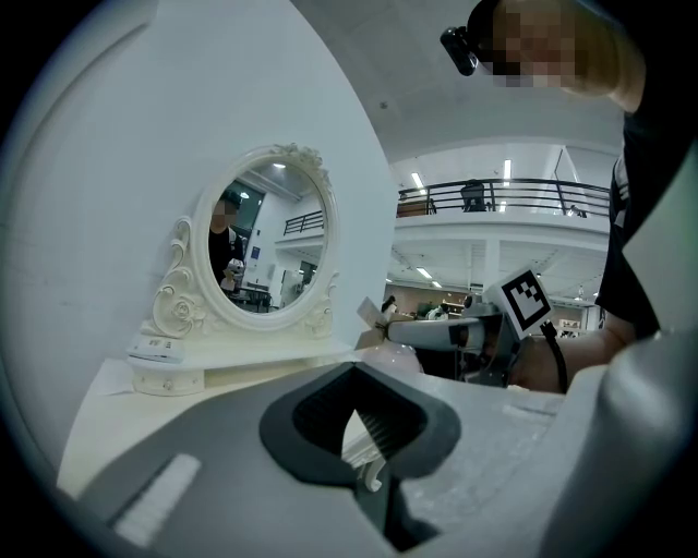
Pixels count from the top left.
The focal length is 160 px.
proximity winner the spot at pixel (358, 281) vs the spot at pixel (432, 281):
the spot at pixel (358, 281)
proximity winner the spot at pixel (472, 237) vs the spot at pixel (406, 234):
the spot at pixel (472, 237)
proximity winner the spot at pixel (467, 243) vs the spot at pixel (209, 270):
the spot at pixel (209, 270)
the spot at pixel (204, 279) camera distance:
0.36 metres
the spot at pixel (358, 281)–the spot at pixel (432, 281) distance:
5.20 metres
